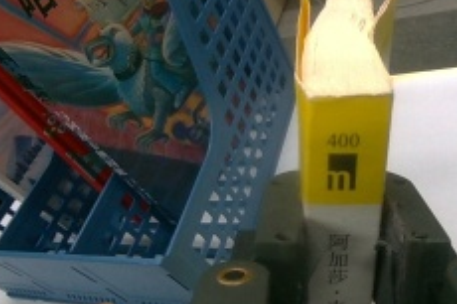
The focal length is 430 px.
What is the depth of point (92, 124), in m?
0.29
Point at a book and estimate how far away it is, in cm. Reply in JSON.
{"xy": [328, 138], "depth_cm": 7.7}
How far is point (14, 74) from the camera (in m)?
0.25
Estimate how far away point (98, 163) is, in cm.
35.8
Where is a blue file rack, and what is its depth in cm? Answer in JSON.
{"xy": [78, 247], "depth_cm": 29.5}
